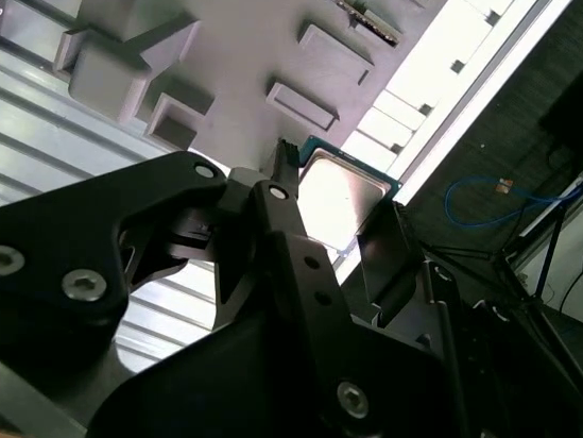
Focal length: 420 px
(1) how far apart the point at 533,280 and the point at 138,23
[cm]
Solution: 138.0 cm
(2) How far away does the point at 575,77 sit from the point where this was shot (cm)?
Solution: 113.1 cm
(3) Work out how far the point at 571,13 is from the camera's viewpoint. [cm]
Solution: 104.8 cm
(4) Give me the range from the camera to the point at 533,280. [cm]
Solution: 130.9 cm
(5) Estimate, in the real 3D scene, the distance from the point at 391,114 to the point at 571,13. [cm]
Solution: 105.0 cm
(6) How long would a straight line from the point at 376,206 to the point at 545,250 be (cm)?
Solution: 132.7 cm
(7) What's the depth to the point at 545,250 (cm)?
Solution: 124.4 cm
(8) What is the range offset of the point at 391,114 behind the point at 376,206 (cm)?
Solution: 19.4 cm
